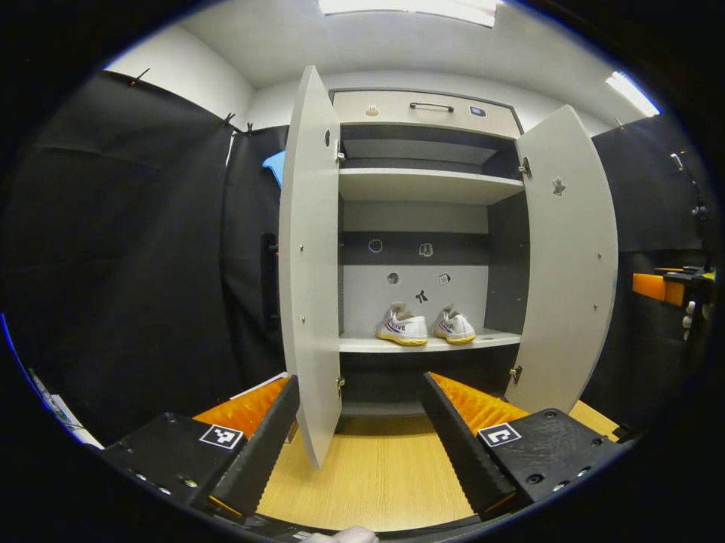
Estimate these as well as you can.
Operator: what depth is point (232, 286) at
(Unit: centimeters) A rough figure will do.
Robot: Estimated at 91 cm.
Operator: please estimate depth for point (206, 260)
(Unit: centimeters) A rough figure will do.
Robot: Somewhere near 79 cm.
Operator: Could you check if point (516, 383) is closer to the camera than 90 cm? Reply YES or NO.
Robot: YES
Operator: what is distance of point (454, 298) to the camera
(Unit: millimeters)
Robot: I'd estimate 763 mm.
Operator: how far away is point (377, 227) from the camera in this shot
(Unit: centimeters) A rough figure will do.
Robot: Maybe 74 cm.
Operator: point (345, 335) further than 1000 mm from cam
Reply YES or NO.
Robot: NO
